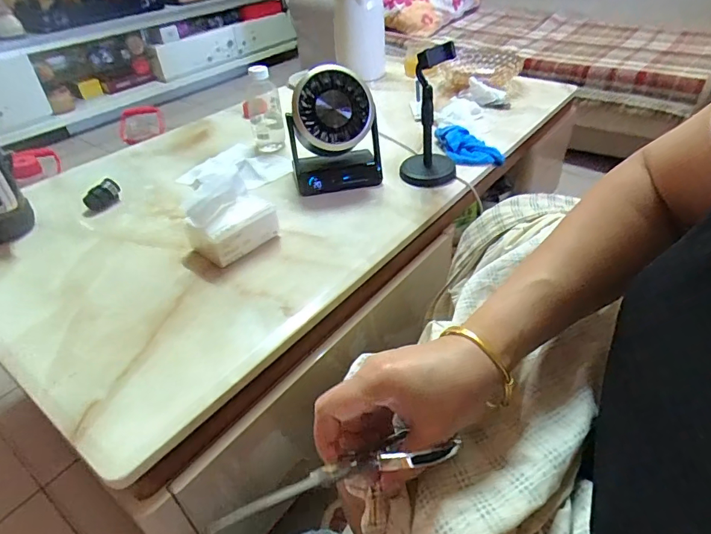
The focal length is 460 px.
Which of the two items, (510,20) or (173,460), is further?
(510,20)

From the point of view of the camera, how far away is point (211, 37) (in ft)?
8.251

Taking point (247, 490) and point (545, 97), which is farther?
point (545, 97)

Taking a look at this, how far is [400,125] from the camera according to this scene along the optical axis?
1130 mm

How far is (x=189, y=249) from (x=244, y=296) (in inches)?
6.38

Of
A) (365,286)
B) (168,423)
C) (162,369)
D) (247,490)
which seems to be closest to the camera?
(168,423)

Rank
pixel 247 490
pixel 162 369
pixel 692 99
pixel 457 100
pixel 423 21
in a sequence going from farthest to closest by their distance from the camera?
pixel 423 21 → pixel 692 99 → pixel 457 100 → pixel 247 490 → pixel 162 369

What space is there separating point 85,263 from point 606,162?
1710 mm

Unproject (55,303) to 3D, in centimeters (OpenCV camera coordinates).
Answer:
(-43.1, 5.2, 66.9)

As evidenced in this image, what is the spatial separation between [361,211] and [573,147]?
1.213m

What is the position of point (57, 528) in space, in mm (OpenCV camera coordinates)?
(-551, 483, 861)

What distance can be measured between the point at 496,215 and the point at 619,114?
1.353 metres

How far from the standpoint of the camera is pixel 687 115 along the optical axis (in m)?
1.565

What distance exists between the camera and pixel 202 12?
2.409 metres

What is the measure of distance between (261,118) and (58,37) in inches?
61.89

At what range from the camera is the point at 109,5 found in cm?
196.9

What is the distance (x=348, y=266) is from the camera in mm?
702

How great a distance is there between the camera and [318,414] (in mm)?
308

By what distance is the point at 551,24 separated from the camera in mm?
2240

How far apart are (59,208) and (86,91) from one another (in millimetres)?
1659

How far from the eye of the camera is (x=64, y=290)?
2.253 ft

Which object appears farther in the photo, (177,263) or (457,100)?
(457,100)

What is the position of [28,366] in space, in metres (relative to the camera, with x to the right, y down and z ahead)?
(-0.398, 0.121, 0.567)
